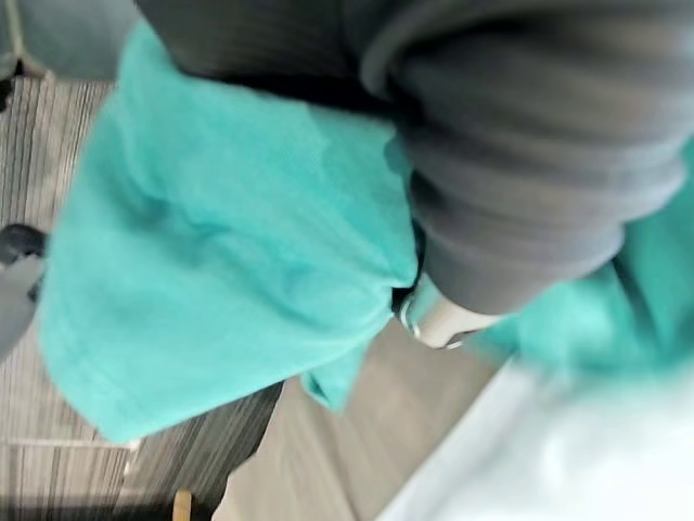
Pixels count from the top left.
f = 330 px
<question>The surface at <677, 46> — depth?</question>
<answer>3.9 centimetres.</answer>
<question>The surface at <68, 211> farther than the surface at <409, 68> by?</question>
<answer>4.0 centimetres.</answer>
<question>In this picture, how far from the camera is the surface at <474, 306>?</question>
<answer>7.9 centimetres.</answer>
<question>Distance of the surface at <409, 68> relative to the surface at <562, 41>?</question>
<answer>2.2 centimetres.</answer>
<question>Checking: how far is the surface at <479, 277> from my camera right now?</question>
<answer>7.1 centimetres.</answer>
<question>Could you tell me how far apart the surface at <474, 306> and the surface at <68, 211> really are?</question>
<answer>11.4 centimetres.</answer>
